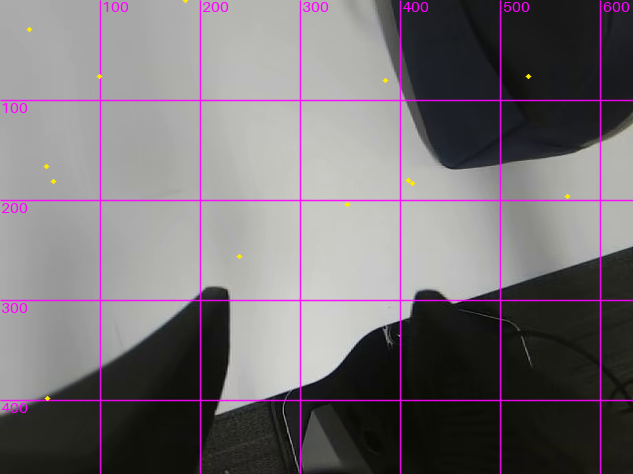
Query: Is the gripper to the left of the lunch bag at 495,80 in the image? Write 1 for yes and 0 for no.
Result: 1
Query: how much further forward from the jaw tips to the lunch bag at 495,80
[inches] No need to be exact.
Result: 10
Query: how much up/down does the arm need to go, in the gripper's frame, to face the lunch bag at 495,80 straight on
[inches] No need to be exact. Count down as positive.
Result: -2
